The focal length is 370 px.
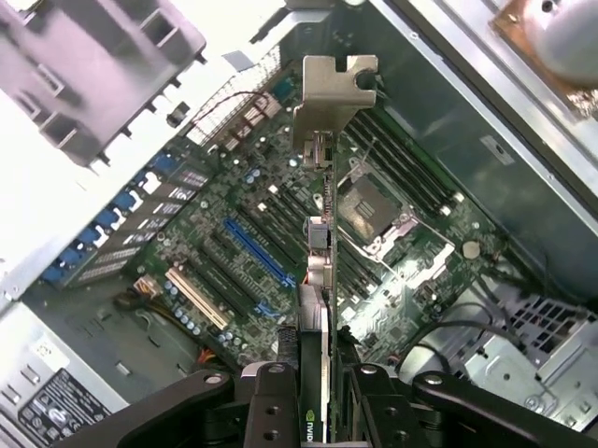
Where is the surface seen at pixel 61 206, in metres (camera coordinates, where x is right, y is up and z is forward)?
(-0.275, 0.025, 0.423)

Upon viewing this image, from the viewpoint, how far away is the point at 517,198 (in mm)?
318

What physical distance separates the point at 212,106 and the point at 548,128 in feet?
1.267

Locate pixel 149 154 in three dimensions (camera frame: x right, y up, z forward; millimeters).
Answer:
(-102, 51, 253)

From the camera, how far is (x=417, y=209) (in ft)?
1.321

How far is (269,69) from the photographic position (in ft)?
1.125

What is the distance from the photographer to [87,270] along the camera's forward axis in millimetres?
311

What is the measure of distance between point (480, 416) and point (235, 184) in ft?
1.147

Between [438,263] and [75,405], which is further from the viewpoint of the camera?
[438,263]

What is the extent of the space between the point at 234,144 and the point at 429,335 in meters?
0.301

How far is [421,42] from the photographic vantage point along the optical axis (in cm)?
25.3

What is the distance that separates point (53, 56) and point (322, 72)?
43.3 cm

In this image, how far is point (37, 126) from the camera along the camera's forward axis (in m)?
0.405

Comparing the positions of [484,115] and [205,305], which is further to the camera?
[205,305]

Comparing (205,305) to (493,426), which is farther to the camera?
(205,305)

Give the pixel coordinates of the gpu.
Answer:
(318,250)

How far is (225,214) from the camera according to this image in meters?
0.404

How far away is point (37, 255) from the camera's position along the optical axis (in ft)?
0.832
